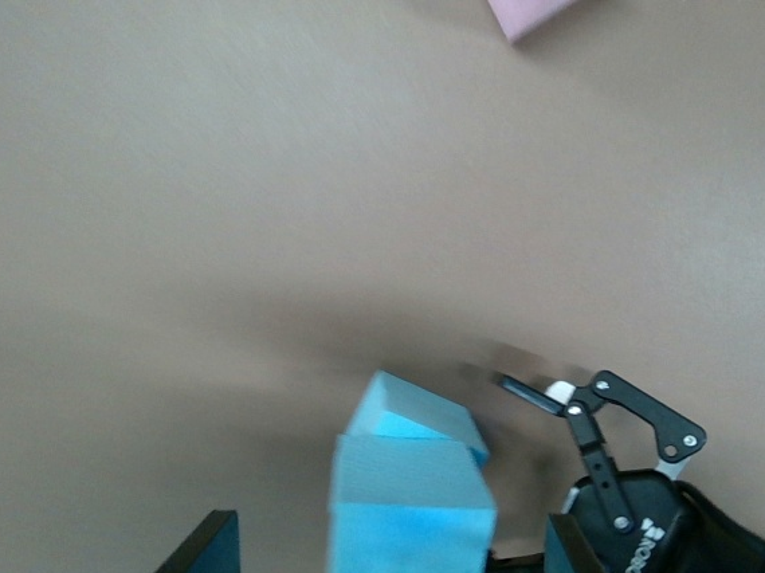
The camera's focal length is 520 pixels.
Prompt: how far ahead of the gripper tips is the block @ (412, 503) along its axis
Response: 2.8 cm

